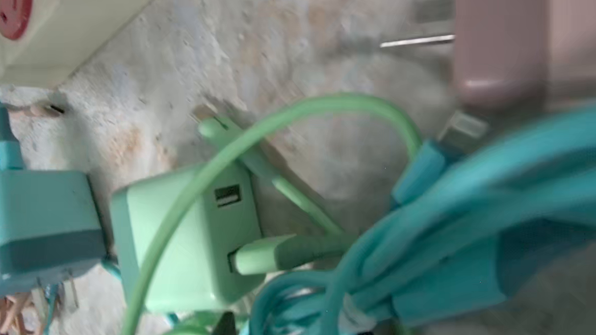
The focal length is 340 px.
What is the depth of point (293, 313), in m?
0.10
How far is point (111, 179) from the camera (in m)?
0.17
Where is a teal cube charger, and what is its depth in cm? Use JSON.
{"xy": [39, 231], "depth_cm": 14.4}
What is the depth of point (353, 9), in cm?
9.7
